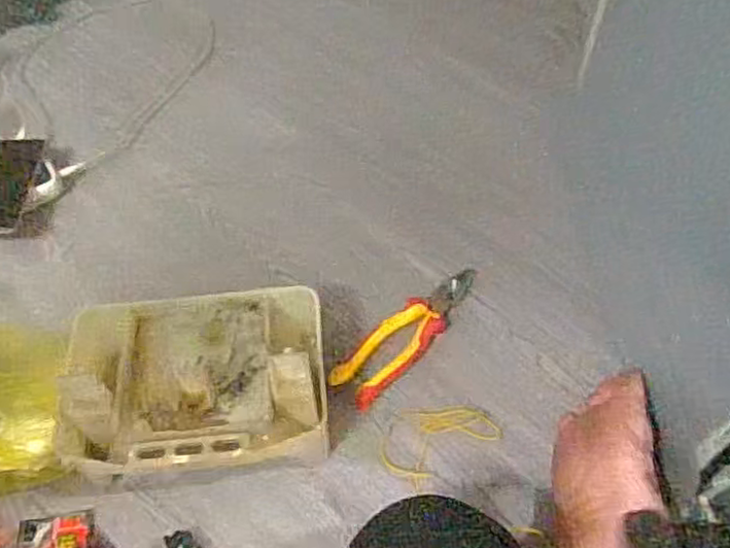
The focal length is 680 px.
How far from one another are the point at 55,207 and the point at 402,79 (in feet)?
1.67

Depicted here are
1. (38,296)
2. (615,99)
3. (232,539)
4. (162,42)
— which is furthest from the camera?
(162,42)

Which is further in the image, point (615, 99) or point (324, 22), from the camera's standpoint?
point (324, 22)

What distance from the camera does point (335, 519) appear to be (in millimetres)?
634

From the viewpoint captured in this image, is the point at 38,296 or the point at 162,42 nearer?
the point at 38,296

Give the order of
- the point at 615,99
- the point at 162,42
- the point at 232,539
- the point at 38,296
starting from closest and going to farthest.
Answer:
1. the point at 232,539
2. the point at 615,99
3. the point at 38,296
4. the point at 162,42

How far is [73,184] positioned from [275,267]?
29.6 centimetres

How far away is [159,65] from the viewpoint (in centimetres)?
105.1

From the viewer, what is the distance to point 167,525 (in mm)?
622

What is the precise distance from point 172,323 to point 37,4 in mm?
715

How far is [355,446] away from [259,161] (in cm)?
42.4

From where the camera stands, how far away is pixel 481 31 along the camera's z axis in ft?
3.62

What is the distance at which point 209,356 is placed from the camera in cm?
64.7

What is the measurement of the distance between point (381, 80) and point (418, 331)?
0.44 m

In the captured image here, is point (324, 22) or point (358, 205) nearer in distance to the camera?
point (358, 205)

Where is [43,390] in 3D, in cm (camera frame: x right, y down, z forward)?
(-30.8, 11.2, 64.2)

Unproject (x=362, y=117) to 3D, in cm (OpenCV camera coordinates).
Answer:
(-0.3, -22.0, 95.6)

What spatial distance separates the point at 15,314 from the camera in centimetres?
76.4

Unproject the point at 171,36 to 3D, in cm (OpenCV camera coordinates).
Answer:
(-31.3, -38.4, 108.9)

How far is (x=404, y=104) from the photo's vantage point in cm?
95.9

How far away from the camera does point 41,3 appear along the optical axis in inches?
42.55

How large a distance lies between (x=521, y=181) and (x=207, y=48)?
1.814 feet

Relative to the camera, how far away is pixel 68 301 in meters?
0.78
